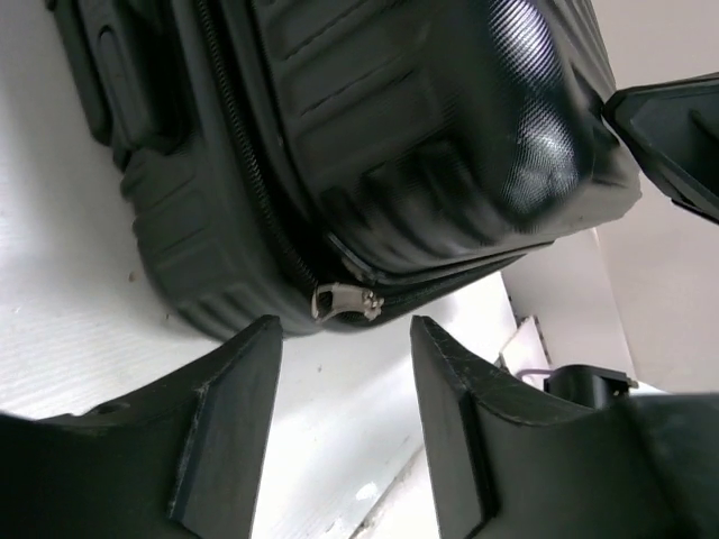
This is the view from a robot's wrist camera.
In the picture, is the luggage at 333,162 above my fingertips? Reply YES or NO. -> YES.
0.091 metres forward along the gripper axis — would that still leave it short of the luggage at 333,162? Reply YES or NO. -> NO.
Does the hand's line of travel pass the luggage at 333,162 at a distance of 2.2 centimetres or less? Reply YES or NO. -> NO.
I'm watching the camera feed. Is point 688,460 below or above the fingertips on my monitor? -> Below.
